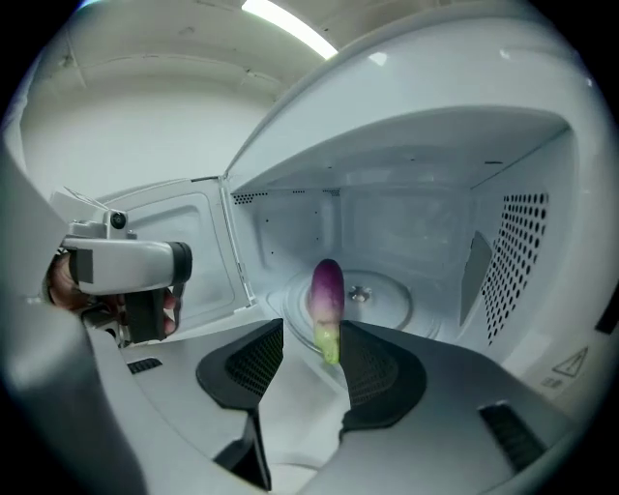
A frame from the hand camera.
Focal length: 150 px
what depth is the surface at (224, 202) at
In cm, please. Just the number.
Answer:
20.2
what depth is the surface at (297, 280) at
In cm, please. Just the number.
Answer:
28.9
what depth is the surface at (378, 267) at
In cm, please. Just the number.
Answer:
29.9
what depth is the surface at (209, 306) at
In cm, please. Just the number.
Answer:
22.4
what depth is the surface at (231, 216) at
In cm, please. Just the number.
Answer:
21.1
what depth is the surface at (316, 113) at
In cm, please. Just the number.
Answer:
4.9
